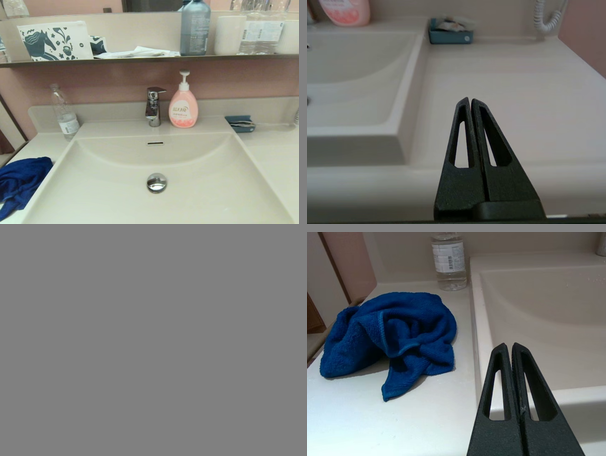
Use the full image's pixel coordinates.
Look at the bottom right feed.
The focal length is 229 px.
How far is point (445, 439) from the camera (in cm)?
20.0
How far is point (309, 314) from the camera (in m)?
0.529
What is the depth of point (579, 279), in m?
0.452
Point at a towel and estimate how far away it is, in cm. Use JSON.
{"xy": [391, 337], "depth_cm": 24.9}
